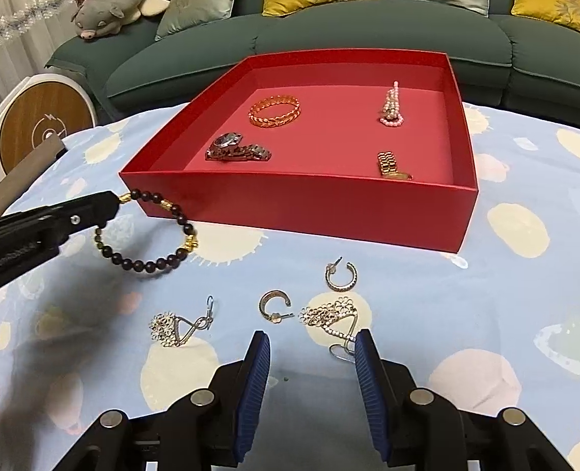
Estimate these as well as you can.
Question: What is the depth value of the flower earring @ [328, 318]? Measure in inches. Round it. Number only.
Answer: 6

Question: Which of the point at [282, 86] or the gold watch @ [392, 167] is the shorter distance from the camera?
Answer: gold watch @ [392, 167]

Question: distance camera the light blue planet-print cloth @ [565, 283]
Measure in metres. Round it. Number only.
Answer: 0.13

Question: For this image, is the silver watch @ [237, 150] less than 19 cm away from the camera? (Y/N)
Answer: N

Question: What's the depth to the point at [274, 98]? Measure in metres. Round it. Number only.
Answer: 0.34

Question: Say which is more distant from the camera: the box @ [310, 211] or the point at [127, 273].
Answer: point at [127, 273]

